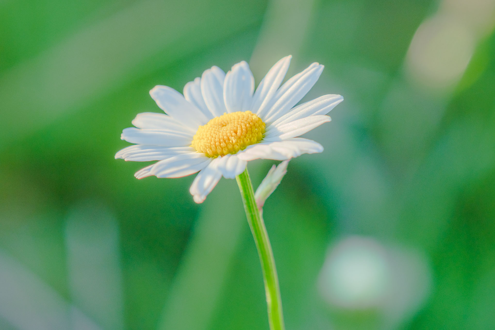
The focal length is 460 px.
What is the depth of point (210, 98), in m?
0.10
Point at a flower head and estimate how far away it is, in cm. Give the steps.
Pixel: (226, 125)
Opposite edges: (115, 155), (339, 95)
Apparent size = sqrt((339 - 115)^2 + (155 - 95)^2) = 232 px
Real size: about 4.5 cm
Depth = focal length * real size / apparent size = 460 * 4.5 / 232 = 8.9 cm
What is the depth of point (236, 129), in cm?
8.5
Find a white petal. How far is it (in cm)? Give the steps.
Pixel: (280, 149)
Opposite edges: (237, 154), (321, 145)
Apparent size = sqrt((321 - 237)^2 + (154 - 145)^2) = 84 px
Real size: about 1.3 cm
Depth = focal length * real size / apparent size = 460 * 1.3 / 84 = 7.1 cm
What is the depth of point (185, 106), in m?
0.10
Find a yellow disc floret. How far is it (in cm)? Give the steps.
Pixel: (229, 133)
Opposite edges: (191, 145), (264, 123)
Apparent size = sqrt((264 - 191)^2 + (145 - 123)^2) = 76 px
Real size: about 1.4 cm
Depth = focal length * real size / apparent size = 460 * 1.4 / 76 = 8.5 cm
